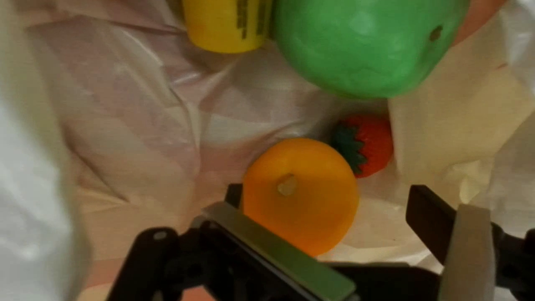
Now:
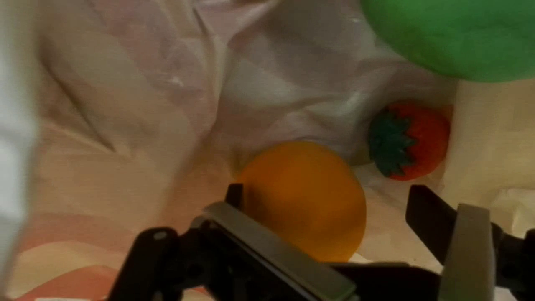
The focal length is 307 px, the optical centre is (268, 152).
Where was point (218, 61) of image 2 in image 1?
[196, 119]
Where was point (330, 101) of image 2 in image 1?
[293, 129]
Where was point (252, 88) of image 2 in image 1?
[226, 133]
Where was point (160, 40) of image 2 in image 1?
[149, 114]
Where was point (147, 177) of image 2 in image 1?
[159, 217]
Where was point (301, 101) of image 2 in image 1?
[269, 134]
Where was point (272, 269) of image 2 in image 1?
on the gripper
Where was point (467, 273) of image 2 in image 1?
on the gripper
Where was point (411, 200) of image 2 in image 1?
on the gripper
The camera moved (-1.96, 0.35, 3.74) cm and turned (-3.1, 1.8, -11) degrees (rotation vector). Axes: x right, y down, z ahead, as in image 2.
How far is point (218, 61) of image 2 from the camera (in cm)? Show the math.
Same point in image 1: (196, 119)
Lens distortion: small
Corrected for the turn = (196, 119) rotated by (3.1, -1.8, 11) degrees = (195, 88)
Disparity in y = 88 − 61 = 27 px
Pixels from centre = 88 − 152 = -64 px
Depth = (focal length × move down − pixels from centre × move ahead) ÷ disparity = (307 × 0.35 − (-64) × 3.74) ÷ 27 = (107.45 − (-239.36)) ÷ 27 = 346.81 ÷ 27 = 12.8 cm
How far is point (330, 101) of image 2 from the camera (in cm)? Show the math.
Same point in image 1: (293, 129)
Lens distortion: small
Corrected for the turn = (293, 129) rotated by (3.1, -1.8, 11) degrees = (289, 117)
Disparity in x = 289 − 330 = -41 px
Pixels from centre = 289 − 268 = 21 px
Depth = (focal length × move right − pixels from centre × move ahead) ÷ disparity = (307 × (-1.96) − 21 × 3.74) ÷ (-41) = (-601.72 − 78.54) ÷ (-41) = -680.26 ÷ (-41) = 16.6 cm
